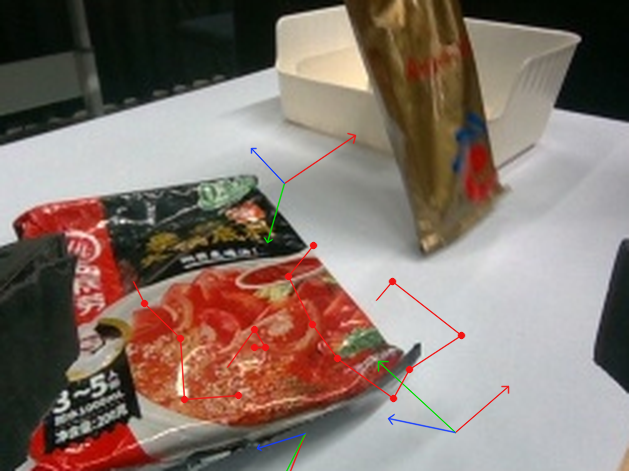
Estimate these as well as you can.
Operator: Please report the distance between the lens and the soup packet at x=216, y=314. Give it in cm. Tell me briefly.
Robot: The depth is 22.8 cm.
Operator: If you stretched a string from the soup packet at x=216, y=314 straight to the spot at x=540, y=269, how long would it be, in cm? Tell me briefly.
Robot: Roughly 20.2 cm.
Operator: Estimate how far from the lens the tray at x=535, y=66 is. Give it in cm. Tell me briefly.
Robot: The tray at x=535, y=66 sits about 39.8 cm away.
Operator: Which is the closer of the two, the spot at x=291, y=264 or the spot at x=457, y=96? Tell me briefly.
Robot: The spot at x=291, y=264 is closer to the camera.
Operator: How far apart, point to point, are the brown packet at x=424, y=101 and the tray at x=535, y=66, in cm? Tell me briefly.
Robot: Close to 13.9 cm.
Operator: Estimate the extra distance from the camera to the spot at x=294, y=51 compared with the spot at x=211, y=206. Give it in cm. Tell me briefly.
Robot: It's 18.1 cm deeper.
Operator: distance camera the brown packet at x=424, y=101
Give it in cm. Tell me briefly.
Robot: About 30.9 cm.
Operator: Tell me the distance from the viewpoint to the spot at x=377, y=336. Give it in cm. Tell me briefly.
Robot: It's about 23.0 cm away.
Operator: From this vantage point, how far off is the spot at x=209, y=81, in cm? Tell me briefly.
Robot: It's roughly 278.1 cm from the lens.
